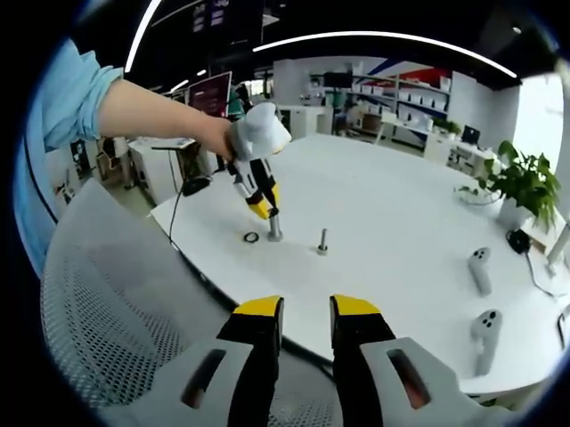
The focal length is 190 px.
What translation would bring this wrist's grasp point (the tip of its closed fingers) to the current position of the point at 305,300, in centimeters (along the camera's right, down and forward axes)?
(0.1, 8.8, 16.1)

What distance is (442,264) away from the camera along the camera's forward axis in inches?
12.79

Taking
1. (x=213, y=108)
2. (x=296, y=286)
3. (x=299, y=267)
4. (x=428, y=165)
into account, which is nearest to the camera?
(x=296, y=286)

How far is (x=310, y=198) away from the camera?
54.4 centimetres

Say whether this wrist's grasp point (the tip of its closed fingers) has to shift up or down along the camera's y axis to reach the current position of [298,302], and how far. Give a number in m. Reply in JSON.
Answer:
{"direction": "down", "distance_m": 0.091}

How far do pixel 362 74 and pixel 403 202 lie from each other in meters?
5.782

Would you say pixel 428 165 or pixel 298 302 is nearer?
pixel 298 302

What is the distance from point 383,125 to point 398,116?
7.693 ft

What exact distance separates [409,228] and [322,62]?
634.3 cm

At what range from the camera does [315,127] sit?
12.050 feet

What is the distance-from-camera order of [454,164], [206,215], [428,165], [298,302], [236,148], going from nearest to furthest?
[236,148]
[298,302]
[206,215]
[428,165]
[454,164]

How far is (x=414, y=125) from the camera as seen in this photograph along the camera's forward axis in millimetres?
2448

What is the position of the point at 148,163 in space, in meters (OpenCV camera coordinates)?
(-1.728, -0.579, 1.600)

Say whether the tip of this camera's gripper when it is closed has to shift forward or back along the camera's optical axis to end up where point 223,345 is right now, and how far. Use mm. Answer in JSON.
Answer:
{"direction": "back", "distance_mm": 71}

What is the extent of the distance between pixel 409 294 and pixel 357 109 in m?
5.548

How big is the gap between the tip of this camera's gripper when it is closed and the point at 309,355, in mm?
170

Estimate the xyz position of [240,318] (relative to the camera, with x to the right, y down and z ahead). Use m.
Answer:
(-0.029, 0.051, 0.079)

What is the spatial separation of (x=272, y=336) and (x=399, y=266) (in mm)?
348

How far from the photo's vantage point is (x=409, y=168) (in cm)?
78.1

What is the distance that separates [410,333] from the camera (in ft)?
0.717

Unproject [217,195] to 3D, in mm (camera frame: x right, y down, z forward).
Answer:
(-262, -59, 571)

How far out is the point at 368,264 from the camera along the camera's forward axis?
0.346 m

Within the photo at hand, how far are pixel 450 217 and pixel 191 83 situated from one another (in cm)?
609.0

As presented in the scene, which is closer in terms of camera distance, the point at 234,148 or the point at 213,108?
the point at 234,148

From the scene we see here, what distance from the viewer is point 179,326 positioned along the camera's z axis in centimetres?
22.8

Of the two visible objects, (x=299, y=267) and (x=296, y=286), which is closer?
(x=296, y=286)

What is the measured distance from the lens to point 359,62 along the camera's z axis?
161.90 inches
